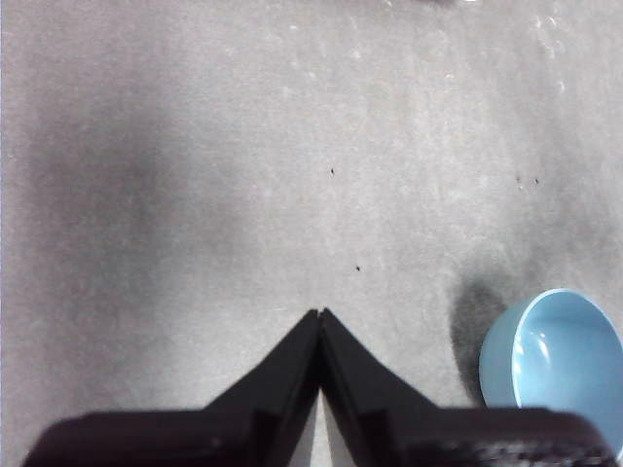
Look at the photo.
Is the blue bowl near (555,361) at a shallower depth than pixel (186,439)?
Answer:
no
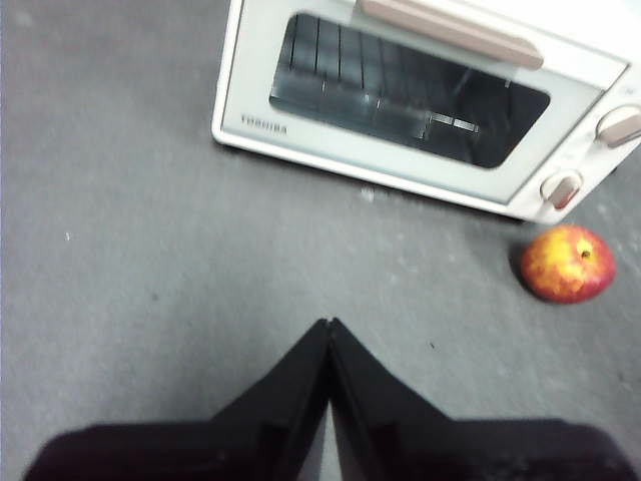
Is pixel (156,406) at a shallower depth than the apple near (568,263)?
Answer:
yes
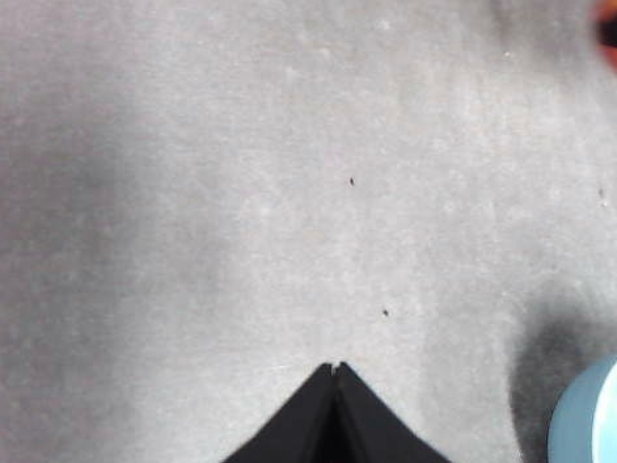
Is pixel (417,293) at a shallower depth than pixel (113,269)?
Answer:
no
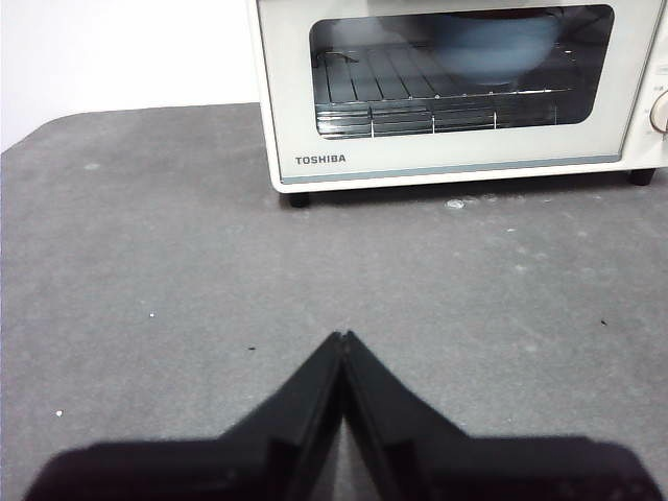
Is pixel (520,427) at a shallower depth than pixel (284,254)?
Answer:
yes
